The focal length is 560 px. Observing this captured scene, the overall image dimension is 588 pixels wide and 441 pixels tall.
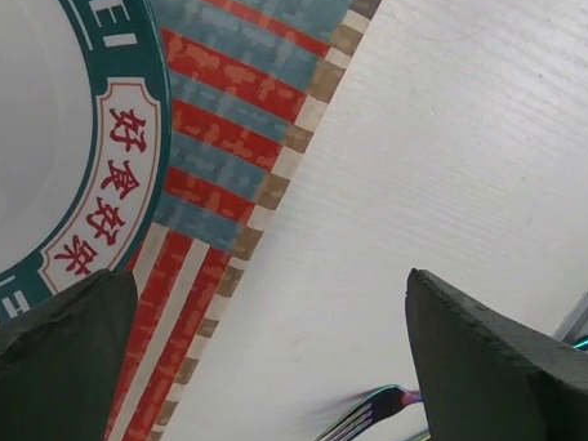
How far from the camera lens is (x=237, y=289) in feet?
0.82

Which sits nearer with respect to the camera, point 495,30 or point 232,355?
point 495,30

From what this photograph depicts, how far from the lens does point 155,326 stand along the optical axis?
0.24 metres

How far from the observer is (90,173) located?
19.5 centimetres

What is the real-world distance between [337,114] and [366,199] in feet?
0.14

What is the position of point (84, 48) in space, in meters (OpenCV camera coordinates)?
(-0.067, -0.055, 0.176)

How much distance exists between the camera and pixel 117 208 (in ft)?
0.64

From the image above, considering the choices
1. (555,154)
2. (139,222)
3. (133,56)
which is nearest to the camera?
(133,56)

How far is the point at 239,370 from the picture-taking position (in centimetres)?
27.2

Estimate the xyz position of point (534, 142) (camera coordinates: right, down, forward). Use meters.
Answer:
(0.107, -0.035, 0.254)

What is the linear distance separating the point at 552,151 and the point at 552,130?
0.01 metres

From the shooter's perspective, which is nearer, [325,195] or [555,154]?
[325,195]

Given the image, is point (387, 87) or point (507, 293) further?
point (507, 293)

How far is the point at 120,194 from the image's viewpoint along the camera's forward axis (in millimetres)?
195

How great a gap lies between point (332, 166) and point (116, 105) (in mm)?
91

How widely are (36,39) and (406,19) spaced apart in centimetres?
13.1

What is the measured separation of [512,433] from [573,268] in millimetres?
243

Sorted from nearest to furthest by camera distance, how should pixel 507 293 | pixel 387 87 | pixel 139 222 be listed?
pixel 139 222 < pixel 387 87 < pixel 507 293

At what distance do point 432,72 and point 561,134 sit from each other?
0.246ft

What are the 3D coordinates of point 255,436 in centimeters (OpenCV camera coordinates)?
(-2.1, 11.4, 29.7)

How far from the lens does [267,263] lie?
247mm

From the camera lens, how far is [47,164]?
193mm

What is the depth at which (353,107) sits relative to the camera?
0.22m
